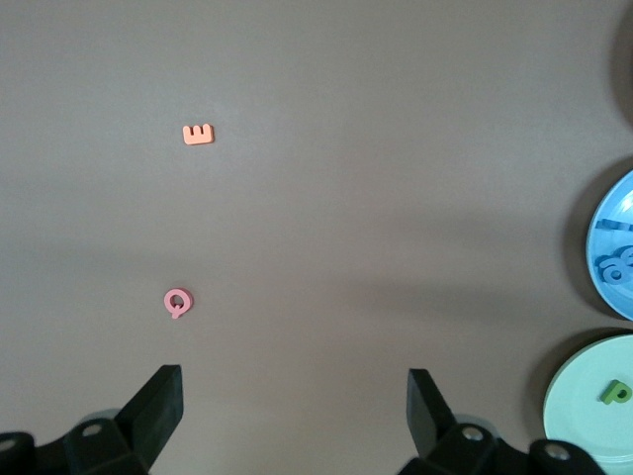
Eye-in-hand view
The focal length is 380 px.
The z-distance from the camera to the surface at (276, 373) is 0.489 meters.
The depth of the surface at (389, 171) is 0.437 meters.
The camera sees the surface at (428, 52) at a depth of 0.412 meters.
